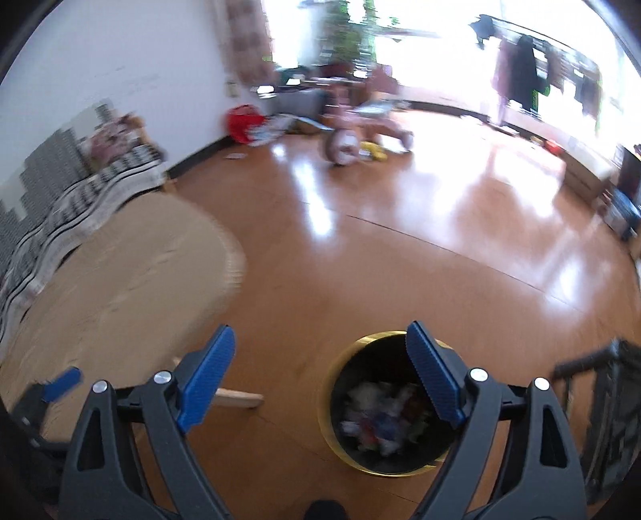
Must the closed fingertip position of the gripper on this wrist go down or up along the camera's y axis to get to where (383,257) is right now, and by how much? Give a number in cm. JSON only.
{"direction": "up", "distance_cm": 5.0}

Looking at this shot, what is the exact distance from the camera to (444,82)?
1986 millimetres

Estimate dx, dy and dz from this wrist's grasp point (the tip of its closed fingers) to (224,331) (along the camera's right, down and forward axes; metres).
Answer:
(-0.046, -0.004, -0.025)

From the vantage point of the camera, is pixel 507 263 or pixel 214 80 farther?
pixel 214 80

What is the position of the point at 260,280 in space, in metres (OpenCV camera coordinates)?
(-0.220, 0.069, 0.856)

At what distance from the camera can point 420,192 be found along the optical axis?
112.3 cm

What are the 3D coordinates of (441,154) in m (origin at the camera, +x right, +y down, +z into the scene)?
(0.825, -0.740, 1.434)

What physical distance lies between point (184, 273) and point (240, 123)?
2081 mm

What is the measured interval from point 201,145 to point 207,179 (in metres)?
0.55

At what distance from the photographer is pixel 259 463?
1.452 ft

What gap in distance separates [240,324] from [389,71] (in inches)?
62.71

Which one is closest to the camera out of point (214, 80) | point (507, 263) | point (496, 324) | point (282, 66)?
point (496, 324)

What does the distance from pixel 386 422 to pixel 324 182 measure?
1.16m

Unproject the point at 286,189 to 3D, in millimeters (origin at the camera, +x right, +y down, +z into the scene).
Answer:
(-191, -389, 1273)

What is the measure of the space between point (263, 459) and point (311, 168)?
56.39 inches

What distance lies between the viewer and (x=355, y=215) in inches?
41.16

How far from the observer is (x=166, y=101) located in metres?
1.34

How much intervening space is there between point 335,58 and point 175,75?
53.94 inches

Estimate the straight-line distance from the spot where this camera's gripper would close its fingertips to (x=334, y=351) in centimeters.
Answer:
56.3

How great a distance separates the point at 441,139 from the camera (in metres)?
1.63

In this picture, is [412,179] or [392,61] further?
[392,61]

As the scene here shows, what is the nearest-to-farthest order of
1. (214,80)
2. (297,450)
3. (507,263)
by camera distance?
(297,450) → (507,263) → (214,80)

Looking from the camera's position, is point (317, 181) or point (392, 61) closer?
point (317, 181)

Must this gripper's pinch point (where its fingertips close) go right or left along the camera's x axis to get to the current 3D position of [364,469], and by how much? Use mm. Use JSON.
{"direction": "right", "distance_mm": 59}

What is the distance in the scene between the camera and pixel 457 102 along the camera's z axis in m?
2.06

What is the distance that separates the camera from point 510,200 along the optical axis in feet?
3.37

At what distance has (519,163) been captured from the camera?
1.34 metres
